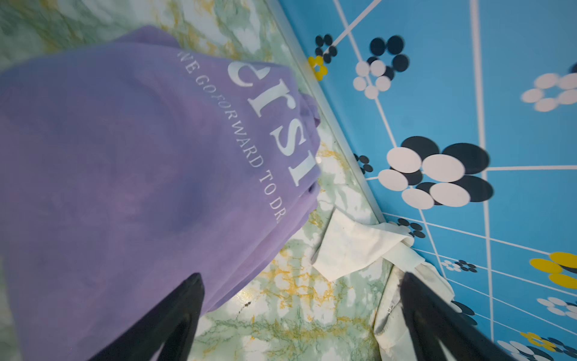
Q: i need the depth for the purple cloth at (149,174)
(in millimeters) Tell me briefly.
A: About 127 millimeters from the camera.
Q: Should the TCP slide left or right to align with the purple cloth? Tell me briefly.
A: I'd say left.
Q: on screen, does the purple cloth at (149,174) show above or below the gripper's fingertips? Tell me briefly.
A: The purple cloth at (149,174) appears above the gripper's fingertips in the picture.
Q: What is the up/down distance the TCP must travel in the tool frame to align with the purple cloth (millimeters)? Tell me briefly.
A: 27 millimeters up.
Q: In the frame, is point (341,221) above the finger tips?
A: Yes.
